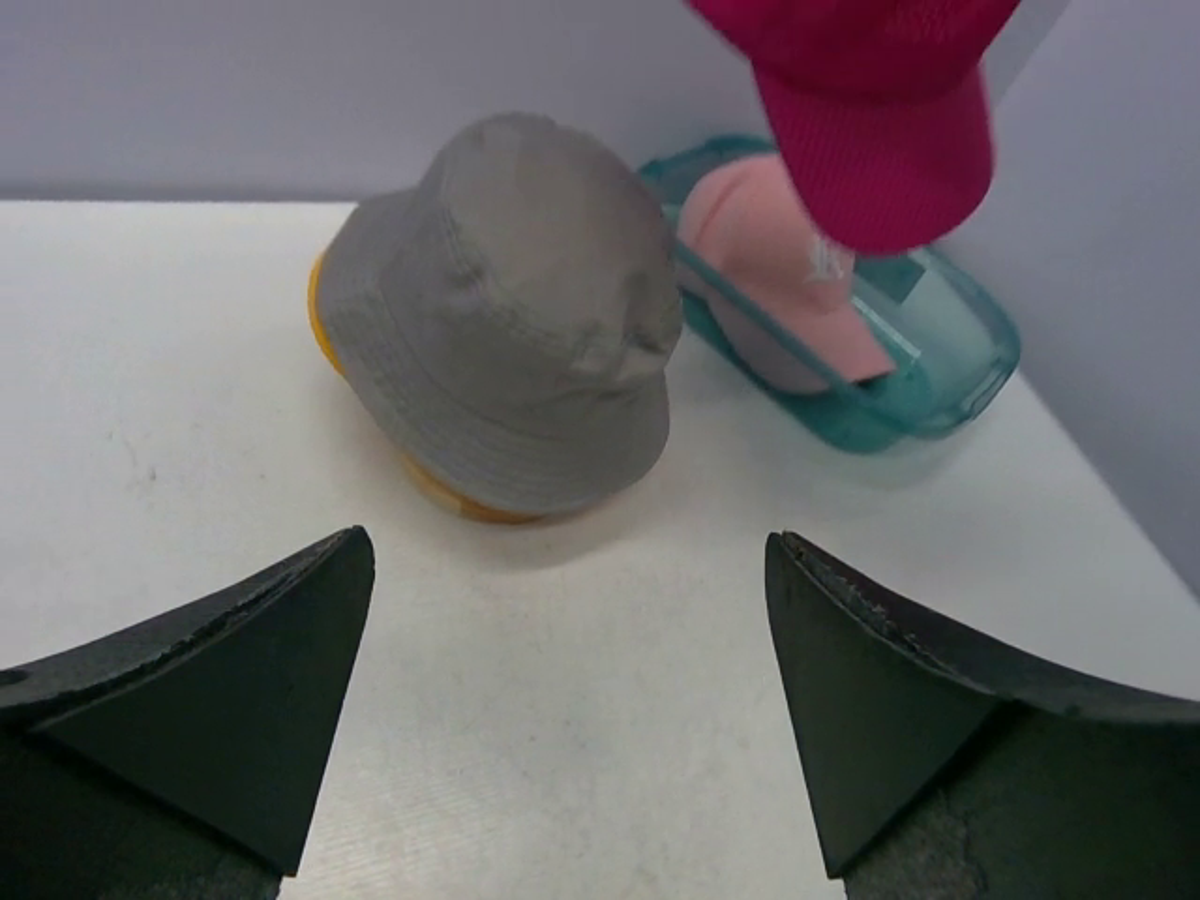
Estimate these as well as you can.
Operator: Compared with the pink cap near (872, 92), does the grey hat have more room between it and the photo's bottom edge?
Robot: No
Operator: Would the pink cap near (872, 92) take up less of the picture if it were relocated to the grey brim's position?
Robot: Yes
Operator: Which of the grey hat or the pink cap near (872, 92) could be slid left, as the camera sees it, without getting any closer to the other?
Robot: The grey hat
Operator: If you stood facing the lens, would the pink cap near (872, 92) be on your right compared to the grey brim?
Robot: No
Operator: If the robot collected items in top-down order as shown in the photo, which of the grey brim or the pink cap near (872, 92) would be collected later?
Robot: The grey brim
Operator: Suppose a person claims the pink cap near (872, 92) is farther from the lens than the grey brim. Is that person wrong or right?
Robot: Wrong
